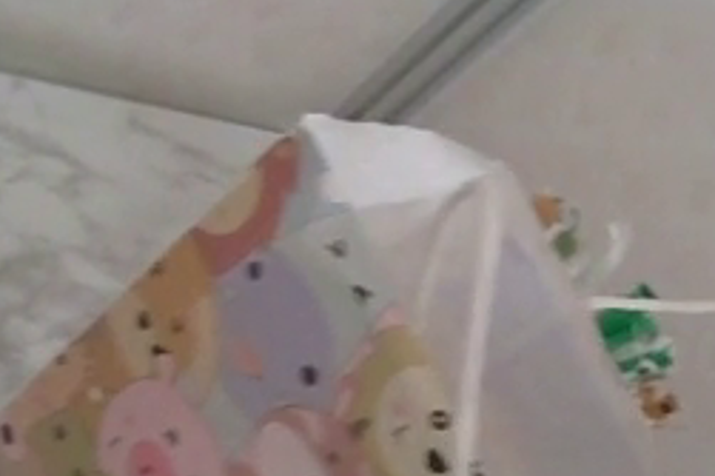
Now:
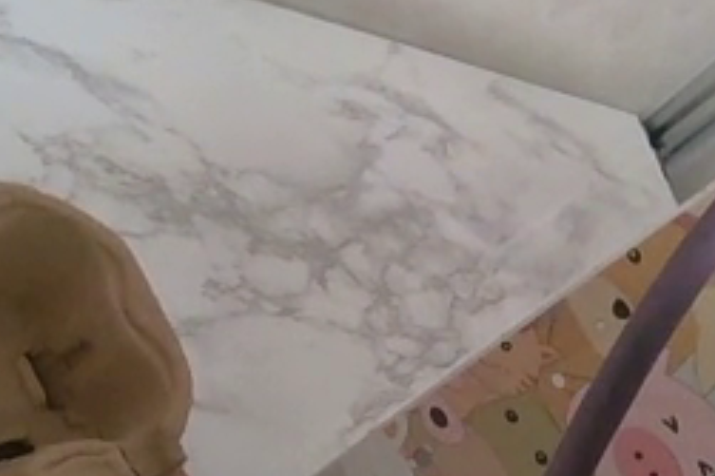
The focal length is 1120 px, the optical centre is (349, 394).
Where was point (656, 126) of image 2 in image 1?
hidden
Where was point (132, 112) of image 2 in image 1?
out of view
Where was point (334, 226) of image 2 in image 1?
out of view
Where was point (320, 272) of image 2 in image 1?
out of view
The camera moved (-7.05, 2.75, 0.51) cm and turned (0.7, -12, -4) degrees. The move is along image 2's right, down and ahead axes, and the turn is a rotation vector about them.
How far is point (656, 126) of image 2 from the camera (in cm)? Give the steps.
In image 1: hidden, so can't triangulate
Depth by eye: about 90.0 cm
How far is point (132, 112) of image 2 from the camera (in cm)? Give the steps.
In image 1: out of view, so can't triangulate
Depth by eye: about 52.8 cm
